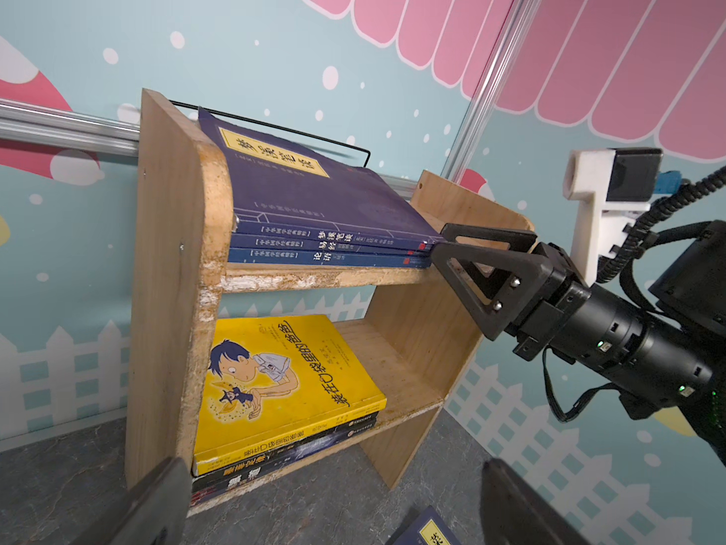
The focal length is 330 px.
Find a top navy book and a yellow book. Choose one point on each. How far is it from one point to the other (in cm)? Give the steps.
Top navy book: at (301, 195), depth ~ 23.0 cm
Yellow book: at (287, 384), depth ~ 34.6 cm
Gap in the image plane ~ 15.5 cm
Depth gap = 34.6 - 23.0 = 11.6 cm
Total distance = sqrt(gap in the image plane**2 + depth gap**2) = sqrt(15.5**2 + 11.6**2) = 19.4 cm
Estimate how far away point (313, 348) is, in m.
0.403
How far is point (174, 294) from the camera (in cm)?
21.5
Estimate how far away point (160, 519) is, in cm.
8.5
